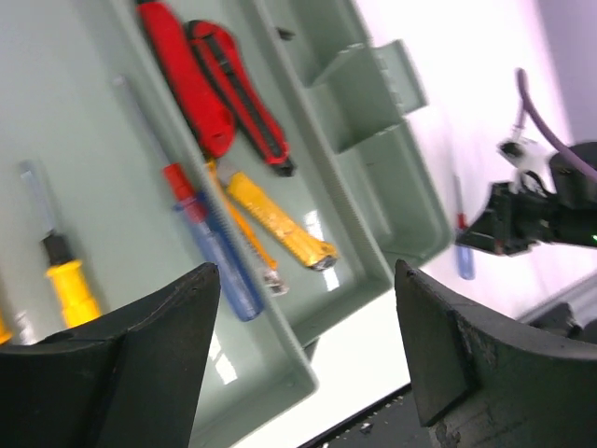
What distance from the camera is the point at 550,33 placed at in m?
0.703

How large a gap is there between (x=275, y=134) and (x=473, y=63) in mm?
470

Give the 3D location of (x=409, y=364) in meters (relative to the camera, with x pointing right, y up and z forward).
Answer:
(0.037, -0.049, 0.126)

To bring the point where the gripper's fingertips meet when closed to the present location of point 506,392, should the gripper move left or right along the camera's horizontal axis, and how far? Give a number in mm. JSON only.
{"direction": "right", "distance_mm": 35}

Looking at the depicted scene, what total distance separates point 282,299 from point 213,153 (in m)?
0.148

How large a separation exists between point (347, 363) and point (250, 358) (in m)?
0.276

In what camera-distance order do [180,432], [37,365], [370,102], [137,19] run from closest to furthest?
[37,365] → [180,432] → [137,19] → [370,102]

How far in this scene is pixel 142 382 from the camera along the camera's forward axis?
0.081 metres

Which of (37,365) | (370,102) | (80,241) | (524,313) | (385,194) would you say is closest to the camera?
(37,365)

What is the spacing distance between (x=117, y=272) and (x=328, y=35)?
386 millimetres

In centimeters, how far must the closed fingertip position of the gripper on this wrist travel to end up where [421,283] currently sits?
4.9

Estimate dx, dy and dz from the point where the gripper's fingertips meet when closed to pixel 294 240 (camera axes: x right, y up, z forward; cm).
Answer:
(-0.9, 0.4, 19.6)

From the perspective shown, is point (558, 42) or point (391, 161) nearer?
point (391, 161)

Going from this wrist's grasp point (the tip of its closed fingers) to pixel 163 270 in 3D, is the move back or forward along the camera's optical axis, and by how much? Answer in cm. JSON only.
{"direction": "forward", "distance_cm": 10.1}

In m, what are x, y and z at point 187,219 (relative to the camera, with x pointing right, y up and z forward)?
(-0.079, 0.003, 0.250)

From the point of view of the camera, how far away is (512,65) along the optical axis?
660 mm

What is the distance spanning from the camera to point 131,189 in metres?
0.245

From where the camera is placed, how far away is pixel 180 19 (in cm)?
32.2

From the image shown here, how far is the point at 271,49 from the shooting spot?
0.330 m

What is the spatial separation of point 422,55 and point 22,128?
55.8 centimetres

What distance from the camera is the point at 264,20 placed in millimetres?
318

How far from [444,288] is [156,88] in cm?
21.3

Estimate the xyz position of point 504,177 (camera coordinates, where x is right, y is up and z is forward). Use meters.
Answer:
(0.353, 0.082, 0.636)

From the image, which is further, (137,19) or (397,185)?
(397,185)

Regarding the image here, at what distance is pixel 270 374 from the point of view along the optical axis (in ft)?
0.899

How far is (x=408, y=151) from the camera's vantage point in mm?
448

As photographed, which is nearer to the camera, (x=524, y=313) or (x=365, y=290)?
(x=365, y=290)
